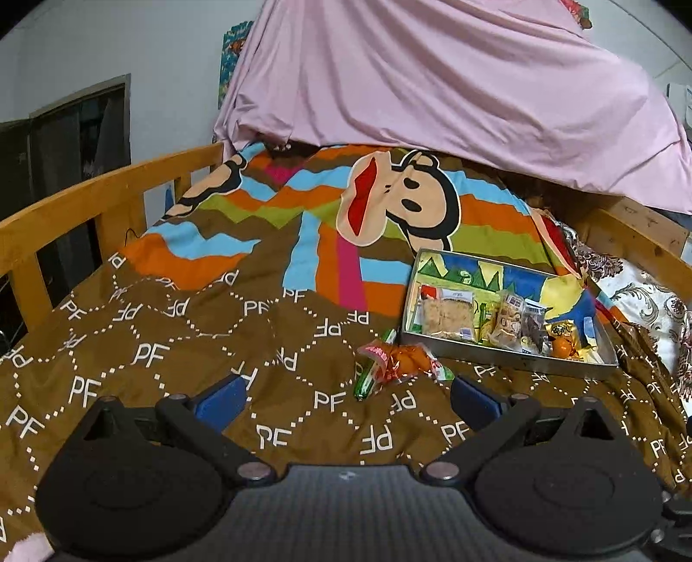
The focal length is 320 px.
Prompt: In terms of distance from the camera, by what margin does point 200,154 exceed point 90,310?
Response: Around 14.7in.

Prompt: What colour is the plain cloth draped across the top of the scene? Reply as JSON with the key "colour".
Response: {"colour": "pink"}

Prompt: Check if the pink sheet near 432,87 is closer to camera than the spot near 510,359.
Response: No.

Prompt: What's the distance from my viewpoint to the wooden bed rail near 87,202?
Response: Around 13.1in.

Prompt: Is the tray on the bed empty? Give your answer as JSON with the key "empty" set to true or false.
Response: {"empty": false}

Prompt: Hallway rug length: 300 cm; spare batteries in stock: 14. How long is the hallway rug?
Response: 300 cm

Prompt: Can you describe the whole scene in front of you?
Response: I'm looking at a bed with wooden rails, covered by a brown blanket with a cartoon monkey, colourful stripes and lettering. A tray holding several packets sits on the blanket, and another shiny packet lies beside it. A plain cloth is draped over the far end, and my gripper is visible at the bottom.

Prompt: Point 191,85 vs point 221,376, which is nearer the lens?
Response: Point 221,376.

